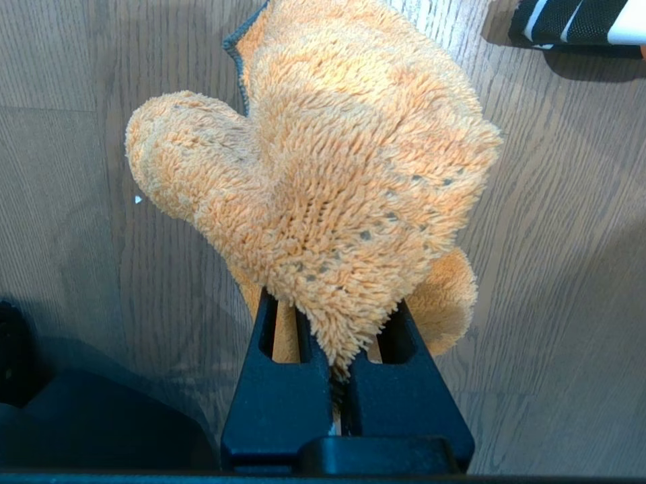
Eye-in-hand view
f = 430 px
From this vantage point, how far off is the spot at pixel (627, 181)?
Somewhere near 42.4cm.
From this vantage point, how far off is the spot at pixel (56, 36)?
Somewhere near 34.5cm.
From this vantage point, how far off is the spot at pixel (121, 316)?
Somewhere near 46.3cm.
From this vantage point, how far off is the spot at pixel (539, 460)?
Somewhere near 57.4cm.
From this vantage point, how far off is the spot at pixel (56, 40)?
Somewhere near 34.6cm.
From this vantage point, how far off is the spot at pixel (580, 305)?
Somewhere near 47.8cm.
